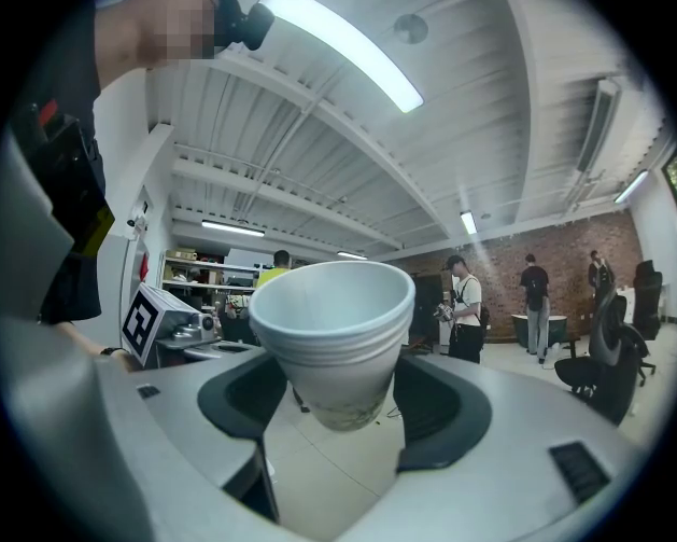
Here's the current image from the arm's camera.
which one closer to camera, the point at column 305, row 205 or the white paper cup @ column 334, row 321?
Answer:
white paper cup @ column 334, row 321
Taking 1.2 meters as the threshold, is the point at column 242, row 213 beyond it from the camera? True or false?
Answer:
True
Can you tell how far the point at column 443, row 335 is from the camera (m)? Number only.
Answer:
3.33
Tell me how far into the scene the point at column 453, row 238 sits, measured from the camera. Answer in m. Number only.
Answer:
3.78
